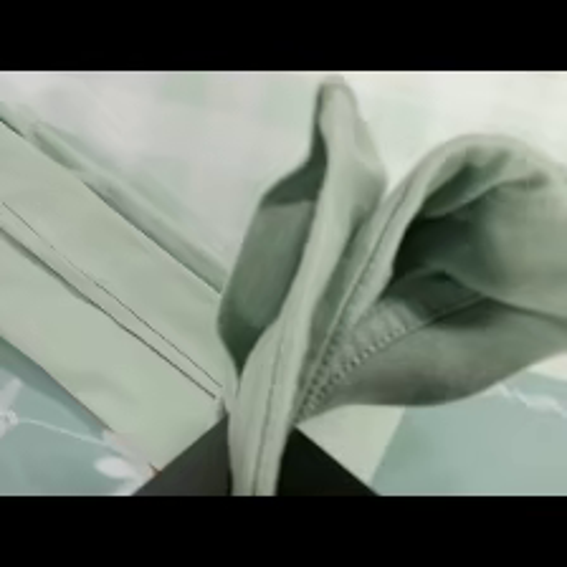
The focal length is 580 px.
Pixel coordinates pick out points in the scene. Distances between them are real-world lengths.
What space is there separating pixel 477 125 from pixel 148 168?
9.57 inches

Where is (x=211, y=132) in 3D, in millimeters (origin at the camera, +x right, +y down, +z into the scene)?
(-26, -138, 439)

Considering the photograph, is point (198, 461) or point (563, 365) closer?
point (198, 461)

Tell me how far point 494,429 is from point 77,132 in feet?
1.25

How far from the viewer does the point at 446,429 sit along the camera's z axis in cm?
41.8

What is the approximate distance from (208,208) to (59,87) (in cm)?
15.2

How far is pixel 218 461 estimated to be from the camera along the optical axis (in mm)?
151

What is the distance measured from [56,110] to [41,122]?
0.01 meters

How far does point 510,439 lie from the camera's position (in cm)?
41.2

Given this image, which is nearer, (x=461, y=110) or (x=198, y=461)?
(x=198, y=461)

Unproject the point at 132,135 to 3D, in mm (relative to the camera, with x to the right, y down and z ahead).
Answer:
(-87, -138, 446)

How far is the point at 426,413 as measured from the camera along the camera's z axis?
0.42 metres

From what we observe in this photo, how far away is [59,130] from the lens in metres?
0.45

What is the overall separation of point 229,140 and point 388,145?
11.8 cm

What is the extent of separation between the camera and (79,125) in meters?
0.45

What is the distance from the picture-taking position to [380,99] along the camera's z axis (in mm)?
425

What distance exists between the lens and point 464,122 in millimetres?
418

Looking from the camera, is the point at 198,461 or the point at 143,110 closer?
the point at 198,461

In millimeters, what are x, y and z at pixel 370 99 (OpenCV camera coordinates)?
(91, -158, 426)

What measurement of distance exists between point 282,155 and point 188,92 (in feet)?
0.29

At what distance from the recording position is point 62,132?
1.478ft
